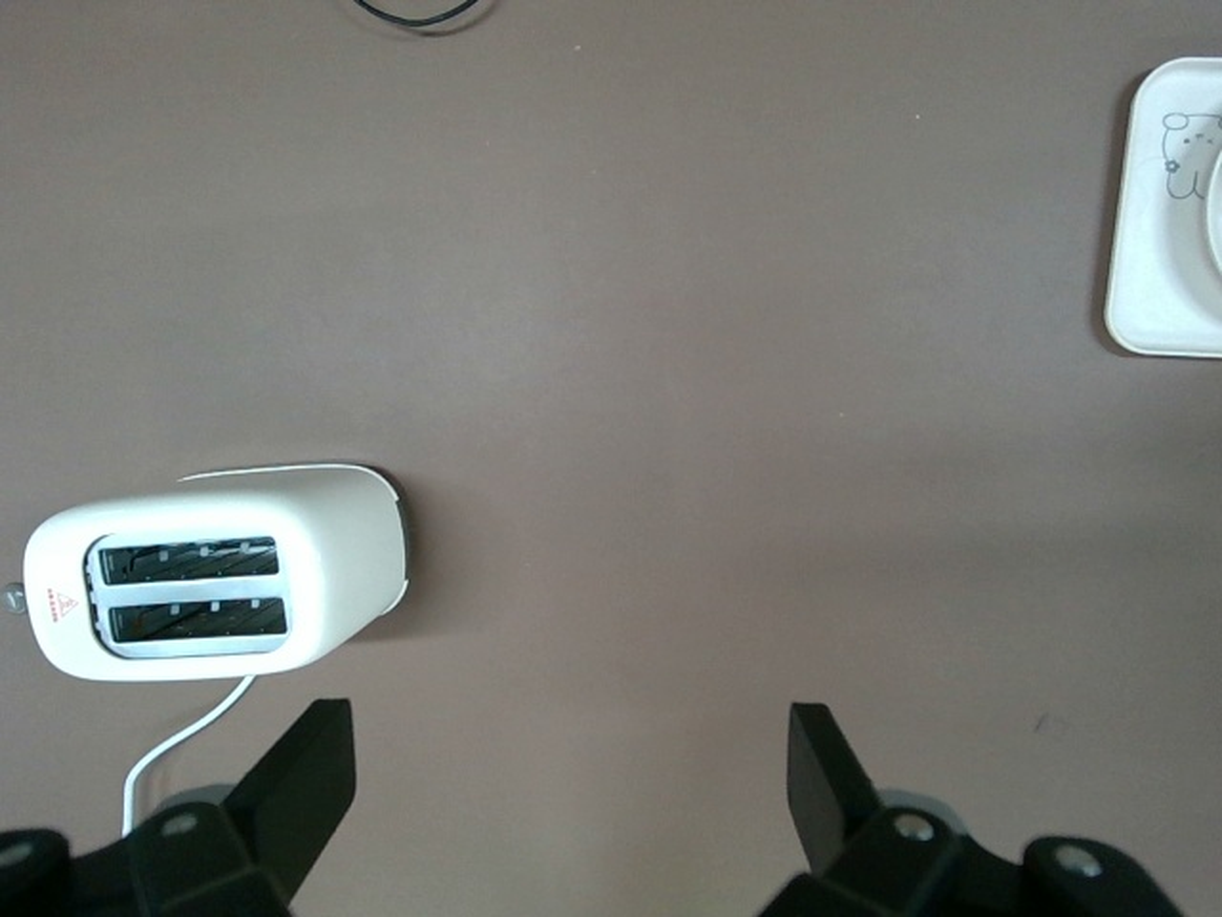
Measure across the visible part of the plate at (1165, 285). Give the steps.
Real size ≈ 21.6 cm
Edges: (1163, 65), (1163, 354)
Size in the image = 354 − 65 = 289 px
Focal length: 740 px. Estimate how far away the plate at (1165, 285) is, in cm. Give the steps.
Depth = focal length × real size ÷ size in the image = 740 × 21.6 ÷ 289 = 55.3 cm
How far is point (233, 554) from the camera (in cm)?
54.3
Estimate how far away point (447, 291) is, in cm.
62.1
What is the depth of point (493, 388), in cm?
62.7
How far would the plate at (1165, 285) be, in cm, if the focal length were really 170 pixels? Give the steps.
Depth = focal length × real size ÷ size in the image = 170 × 21.6 ÷ 289 = 12.7 cm
